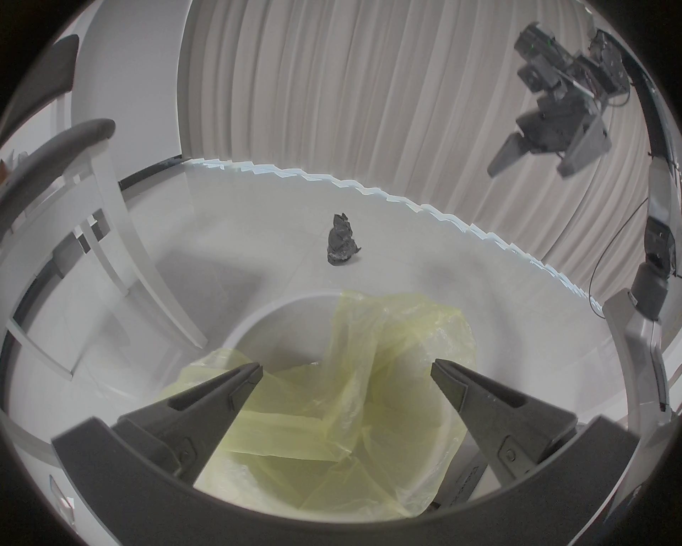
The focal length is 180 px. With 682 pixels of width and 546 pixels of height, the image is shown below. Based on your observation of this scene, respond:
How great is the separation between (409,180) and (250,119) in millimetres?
1263

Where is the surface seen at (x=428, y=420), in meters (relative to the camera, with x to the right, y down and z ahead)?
(0.085, 0.142, 0.139)

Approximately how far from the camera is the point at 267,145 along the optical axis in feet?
3.80

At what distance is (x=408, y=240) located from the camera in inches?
32.86

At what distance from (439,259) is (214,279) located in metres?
0.88

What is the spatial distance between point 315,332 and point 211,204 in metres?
0.94

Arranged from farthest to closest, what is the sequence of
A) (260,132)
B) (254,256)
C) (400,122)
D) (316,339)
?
(260,132), (400,122), (254,256), (316,339)

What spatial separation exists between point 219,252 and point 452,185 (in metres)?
1.33

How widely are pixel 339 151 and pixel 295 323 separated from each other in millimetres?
1245

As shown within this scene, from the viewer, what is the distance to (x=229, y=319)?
1.350 ft

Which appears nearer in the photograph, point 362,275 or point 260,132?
point 362,275

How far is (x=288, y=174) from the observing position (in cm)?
126.0

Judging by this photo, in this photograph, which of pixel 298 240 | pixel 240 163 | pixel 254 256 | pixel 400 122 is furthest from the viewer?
pixel 240 163

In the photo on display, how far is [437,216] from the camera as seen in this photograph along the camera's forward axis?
1158 millimetres

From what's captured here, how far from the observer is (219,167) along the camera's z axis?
49.36 inches

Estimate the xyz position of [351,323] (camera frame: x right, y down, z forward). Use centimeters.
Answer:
(1.2, 6.0, 22.3)

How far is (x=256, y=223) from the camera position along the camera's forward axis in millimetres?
724

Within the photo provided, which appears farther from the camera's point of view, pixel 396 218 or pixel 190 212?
pixel 396 218

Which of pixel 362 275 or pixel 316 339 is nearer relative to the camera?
pixel 316 339

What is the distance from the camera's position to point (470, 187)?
0.98 metres

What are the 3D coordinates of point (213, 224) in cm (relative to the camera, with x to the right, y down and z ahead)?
(-54.6, -21.0, 67.1)

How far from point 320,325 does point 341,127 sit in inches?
49.55

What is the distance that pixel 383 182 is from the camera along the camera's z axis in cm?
115.8
